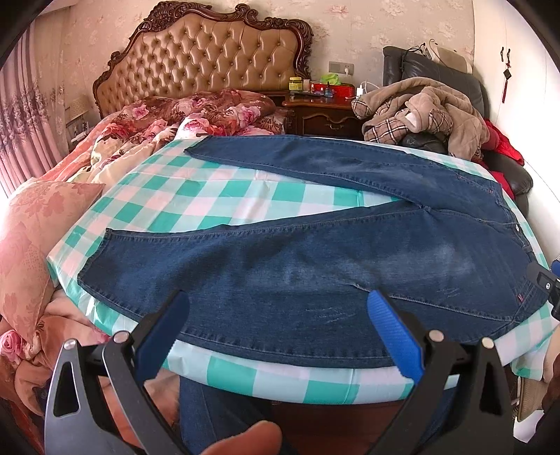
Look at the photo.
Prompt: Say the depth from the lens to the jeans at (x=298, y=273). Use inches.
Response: 11.1

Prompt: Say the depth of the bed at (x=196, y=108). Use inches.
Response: 41.9

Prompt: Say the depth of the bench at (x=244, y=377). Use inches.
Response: 7.7

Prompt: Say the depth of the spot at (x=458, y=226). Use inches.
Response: 12.2

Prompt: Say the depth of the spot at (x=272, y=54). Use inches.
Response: 43.6

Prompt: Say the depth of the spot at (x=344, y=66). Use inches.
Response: 45.3

